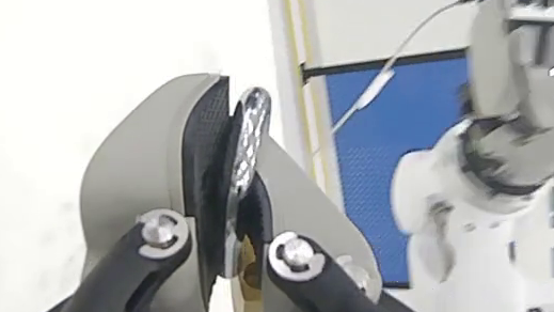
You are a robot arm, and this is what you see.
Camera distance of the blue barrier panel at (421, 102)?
I'd say 313.6 centimeters.
